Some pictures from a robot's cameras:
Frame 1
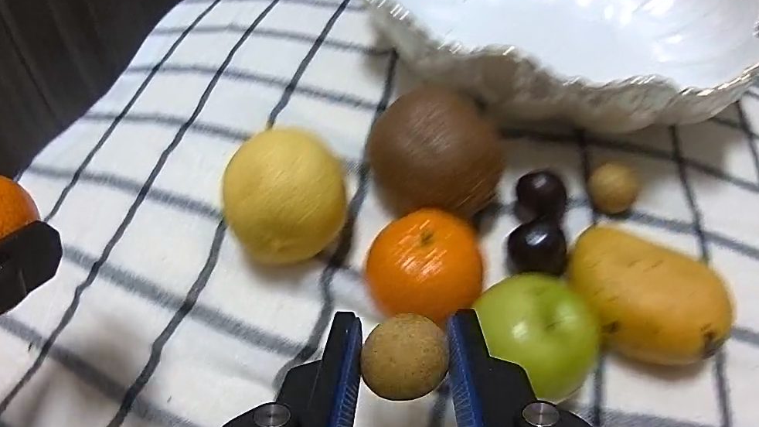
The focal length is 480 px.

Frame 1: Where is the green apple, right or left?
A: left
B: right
B
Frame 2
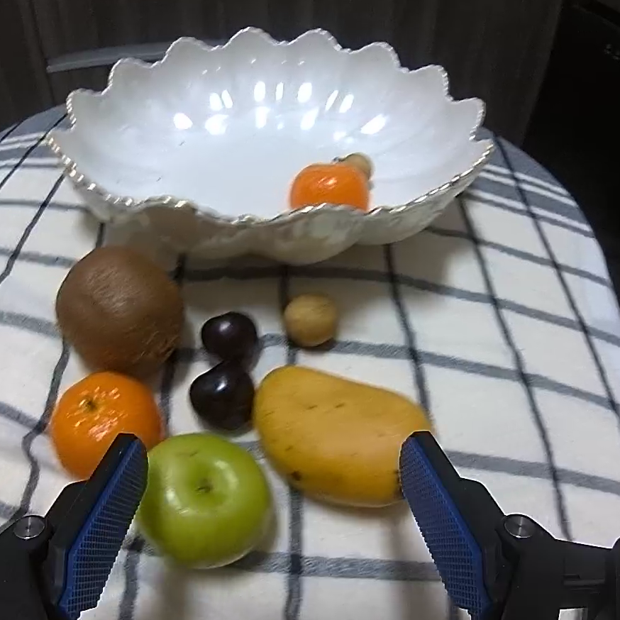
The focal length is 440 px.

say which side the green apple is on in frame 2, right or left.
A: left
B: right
A
